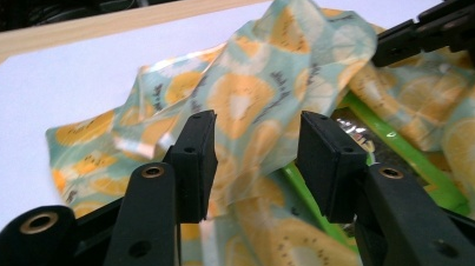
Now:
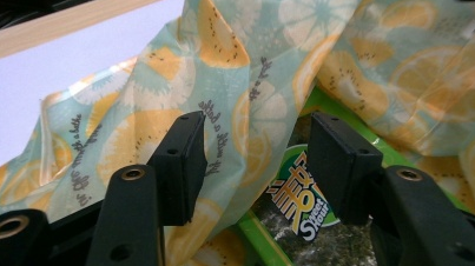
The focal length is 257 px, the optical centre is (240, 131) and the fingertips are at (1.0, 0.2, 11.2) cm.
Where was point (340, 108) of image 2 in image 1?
[363, 106]
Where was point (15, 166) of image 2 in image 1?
[122, 111]
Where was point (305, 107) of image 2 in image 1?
[341, 102]
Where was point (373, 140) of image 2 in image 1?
[388, 132]
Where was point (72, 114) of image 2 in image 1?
[155, 83]
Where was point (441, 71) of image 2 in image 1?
[430, 91]
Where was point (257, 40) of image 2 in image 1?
[314, 51]
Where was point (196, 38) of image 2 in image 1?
[267, 35]
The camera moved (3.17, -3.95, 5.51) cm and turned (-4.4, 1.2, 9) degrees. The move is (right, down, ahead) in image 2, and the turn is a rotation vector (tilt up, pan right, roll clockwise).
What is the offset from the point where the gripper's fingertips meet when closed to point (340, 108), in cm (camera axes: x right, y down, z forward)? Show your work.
In image 1: (363, 106)
Lens distortion: small
Without the rotation = (363, 106) rotated by (4.4, -1.2, -9) degrees = (351, 68)
Shift in y = 68 - 108 = -40 px
Pixels from centre = 68 - 131 = -63 px
Depth = (focal length * move down - pixels from centre * move ahead) / shift = (257 * (-3.95) - (-63) * 5.51) / (-40) = (-1015.15 - (-347.13)) / (-40) = -668.02 / (-40) = 16.7 cm
Right of the camera = (x - centre x) * depth / focal length = (340 - 240) * 16.7 / 257 = 6.5 cm
Down from the camera = (y - centre y) * depth / focal length = (108 - 131) * 16.7 / 257 = -1.5 cm
Offset = (right, down, depth) - fingertips = (6.5, -1.5, 16.7) - (1.0, 0.2, 11.2) = (5.5, -1.7, 5.5) cm
Between the fingers? no
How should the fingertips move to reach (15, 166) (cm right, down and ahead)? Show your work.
In image 1: (122, 111)
Lens distortion: small
Without the rotation = (122, 111) rotated by (4.4, -1.2, -9) degrees = (111, 110)
Shift in x = 111 - 15 = 96 px
Pixels from centre = 111 - 240 = -129 px
Depth = (focal length * move right - pixels from centre * move ahead) / shift = (257 * 3.17 - (-129) * 5.51) / 96 = (814.69 - (-710.79)) / 96 = 1525.48 / 96 = 15.9 cm
Right of the camera ~ -14.1 cm
Down from the camera ~ 2.2 cm
Offset = (right, down, depth) - fingertips = (-14.1, 2.2, 15.9) - (1.0, 0.2, 11.2) = (-15.1, 2.0, 4.7) cm
Between the fingers? no
